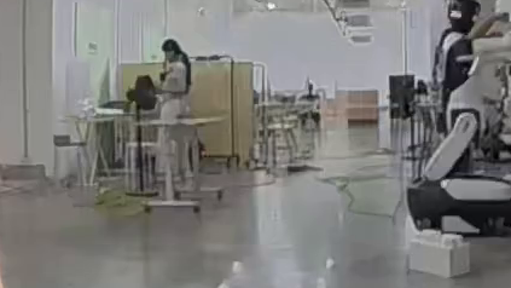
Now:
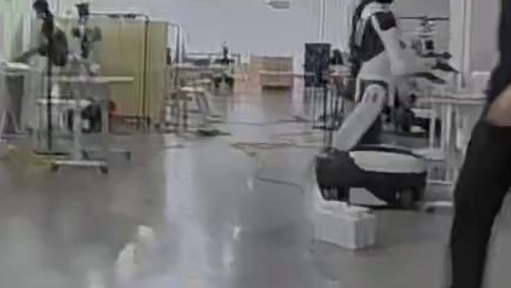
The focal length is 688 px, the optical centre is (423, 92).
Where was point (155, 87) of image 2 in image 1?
[242, 126]
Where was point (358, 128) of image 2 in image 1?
[448, 157]
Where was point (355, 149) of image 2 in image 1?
[446, 178]
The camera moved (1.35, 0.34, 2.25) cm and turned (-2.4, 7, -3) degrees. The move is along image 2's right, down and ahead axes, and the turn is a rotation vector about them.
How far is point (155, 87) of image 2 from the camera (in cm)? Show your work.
Same point in image 1: (242, 126)
Lens distortion: too large to triangulate
Depth by eye ≈ 704.2 cm
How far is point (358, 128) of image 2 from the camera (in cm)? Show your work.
Same point in image 1: (448, 157)
Lens distortion: small
With the camera's turn undone = (448, 157) rotated by (2.4, -7, 3) degrees = (361, 127)
Disparity in x = 361 − 358 = 3 px, too small to triangulate
Depth by eye ≈ 440.6 cm
